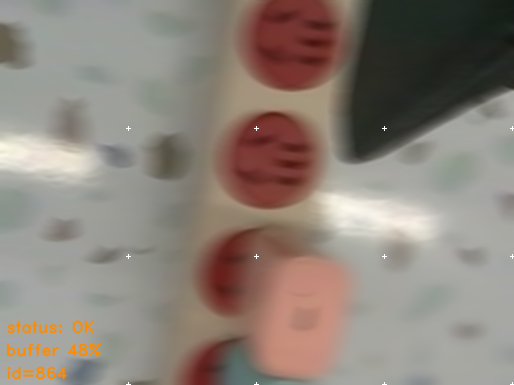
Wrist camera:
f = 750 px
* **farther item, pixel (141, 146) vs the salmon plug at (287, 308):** pixel (141, 146)
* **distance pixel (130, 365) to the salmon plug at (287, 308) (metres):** 0.098
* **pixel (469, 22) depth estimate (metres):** 0.102
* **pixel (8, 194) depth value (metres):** 0.288
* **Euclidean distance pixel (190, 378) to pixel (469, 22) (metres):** 0.218
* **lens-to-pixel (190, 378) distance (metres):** 0.291
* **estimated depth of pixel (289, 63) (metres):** 0.281
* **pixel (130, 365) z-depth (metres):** 0.315
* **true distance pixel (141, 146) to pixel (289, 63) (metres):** 0.067
